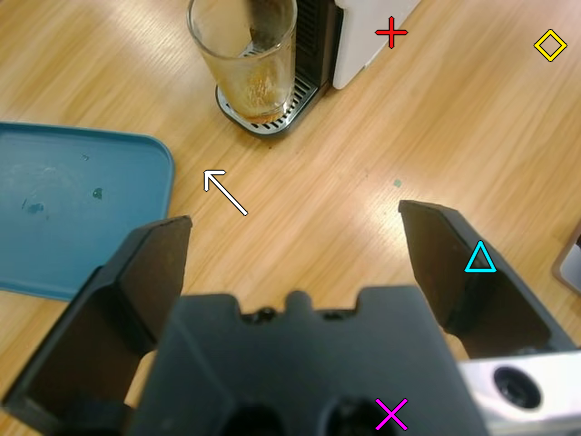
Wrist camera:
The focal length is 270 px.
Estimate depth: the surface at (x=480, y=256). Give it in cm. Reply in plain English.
The depth is 7.6 centimeters.
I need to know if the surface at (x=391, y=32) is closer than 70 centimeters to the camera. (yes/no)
yes
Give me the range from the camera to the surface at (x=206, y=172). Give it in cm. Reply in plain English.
It's about 27.7 centimeters away.
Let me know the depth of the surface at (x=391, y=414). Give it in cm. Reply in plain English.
The depth is 3.9 centimeters.
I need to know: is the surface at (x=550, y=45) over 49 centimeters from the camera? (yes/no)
no
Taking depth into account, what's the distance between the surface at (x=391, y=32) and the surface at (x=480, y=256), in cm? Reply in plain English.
Estimated: 30.5 centimeters.
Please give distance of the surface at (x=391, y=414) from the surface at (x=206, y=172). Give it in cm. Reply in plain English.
Best guess: 27.5 centimeters.
